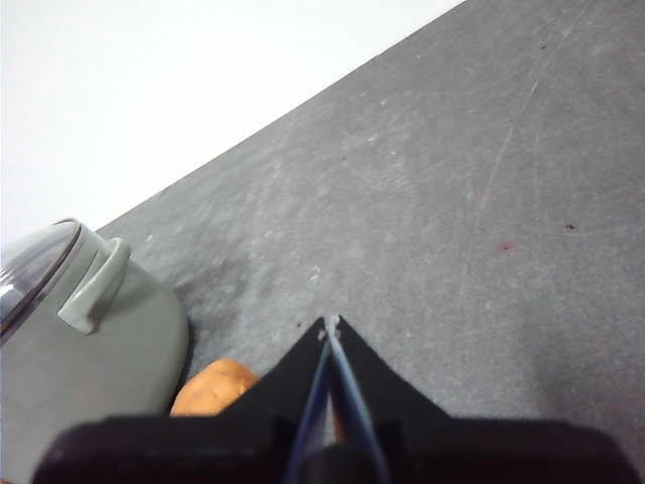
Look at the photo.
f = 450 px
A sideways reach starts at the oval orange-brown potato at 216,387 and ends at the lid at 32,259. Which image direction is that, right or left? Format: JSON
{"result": "left"}
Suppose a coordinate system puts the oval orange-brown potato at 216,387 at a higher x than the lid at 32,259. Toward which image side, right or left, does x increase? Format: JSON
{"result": "right"}
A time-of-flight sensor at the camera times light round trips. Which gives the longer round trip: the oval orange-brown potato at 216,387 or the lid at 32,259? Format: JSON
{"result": "the lid"}
